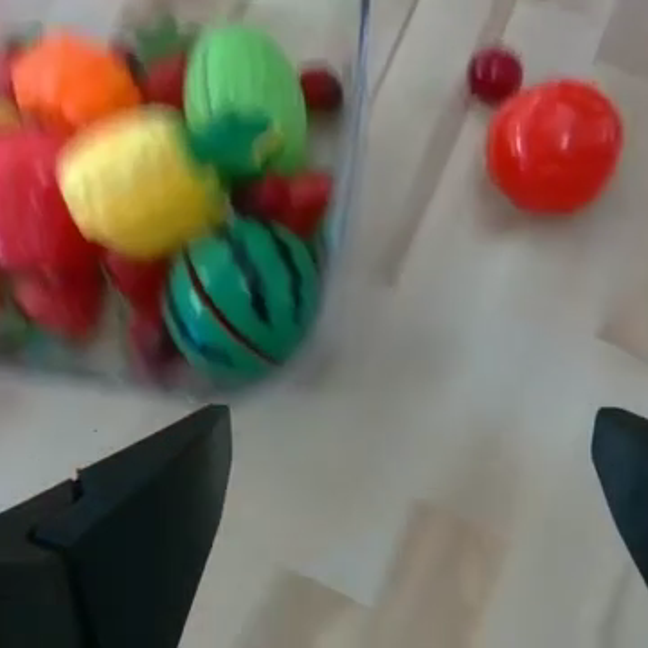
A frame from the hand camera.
[request] For the red ball-shaped fruit at (555, 128) to end up at the striped green melon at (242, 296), does it shift right or left? Format: JSON
[reply] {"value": "left"}
[request] With the gripper fingers opening to 1.4 inches, is the striped green melon too wide to fit between them? Format: JSON
[reply] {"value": true}
[request] To reach the red ball-shaped fruit at (555, 128) in this image, which way should the striped green melon go vertically? Format: JSON
[reply] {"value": "up"}
[request] Is the red ball-shaped fruit at (555, 128) narrower than a width of 0.99 inches? Format: JSON
[reply] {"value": false}
